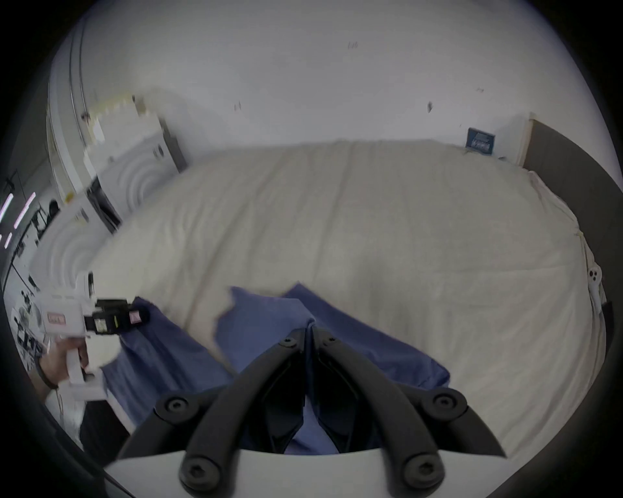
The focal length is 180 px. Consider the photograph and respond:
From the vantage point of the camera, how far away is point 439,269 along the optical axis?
0.23 metres

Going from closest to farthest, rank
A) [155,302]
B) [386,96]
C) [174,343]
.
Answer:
[174,343]
[155,302]
[386,96]

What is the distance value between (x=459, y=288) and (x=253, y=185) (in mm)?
544

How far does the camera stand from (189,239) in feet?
1.25

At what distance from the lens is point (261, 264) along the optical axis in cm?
29.5

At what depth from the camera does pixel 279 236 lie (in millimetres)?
331

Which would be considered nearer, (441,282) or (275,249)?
(441,282)

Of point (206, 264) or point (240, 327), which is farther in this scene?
point (206, 264)

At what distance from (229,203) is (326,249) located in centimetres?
31.7

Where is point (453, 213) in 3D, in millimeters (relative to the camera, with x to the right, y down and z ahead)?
(290, -74, 301)

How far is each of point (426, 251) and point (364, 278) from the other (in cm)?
11.6

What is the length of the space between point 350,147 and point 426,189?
15.34 inches

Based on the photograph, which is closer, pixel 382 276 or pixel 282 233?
pixel 382 276

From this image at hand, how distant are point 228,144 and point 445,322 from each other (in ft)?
4.19

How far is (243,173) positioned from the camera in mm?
599

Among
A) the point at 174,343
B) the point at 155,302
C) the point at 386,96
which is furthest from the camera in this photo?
the point at 386,96

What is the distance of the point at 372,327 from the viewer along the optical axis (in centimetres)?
20.2

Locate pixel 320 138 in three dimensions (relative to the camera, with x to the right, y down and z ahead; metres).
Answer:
(0.043, -0.564, 0.828)

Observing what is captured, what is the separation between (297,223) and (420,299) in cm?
24.7

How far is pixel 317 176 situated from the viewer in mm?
477

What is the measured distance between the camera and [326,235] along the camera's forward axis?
0.31m

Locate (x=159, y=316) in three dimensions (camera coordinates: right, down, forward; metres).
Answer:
(-0.269, 0.119, 0.239)

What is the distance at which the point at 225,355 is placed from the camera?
20.1 centimetres
